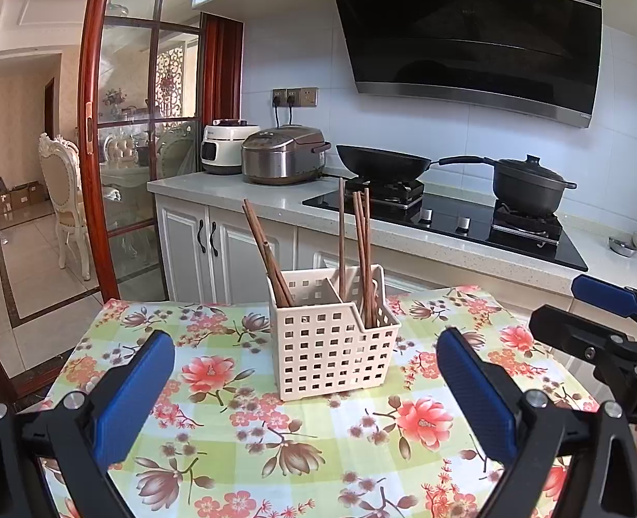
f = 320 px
Input: camera-to-rice cooker @ (284, 157) minus camera-to-lidded pot @ (532, 185)? No need to be exact. Spell it out.
Output: forty-two centimetres
Input: nearer the camera? the floral cloth @ (255, 472) or the white perforated holder @ (336, 346)
Output: the floral cloth
Input: In this photo, does the wok @ (385, 162) lie less than 36 centimetres from the point the shot was taken from?
Output: no
Input: What's nearer the camera in this picture, the counter @ (462, 255) or the point at (424, 126)?
Output: the counter @ (462, 255)
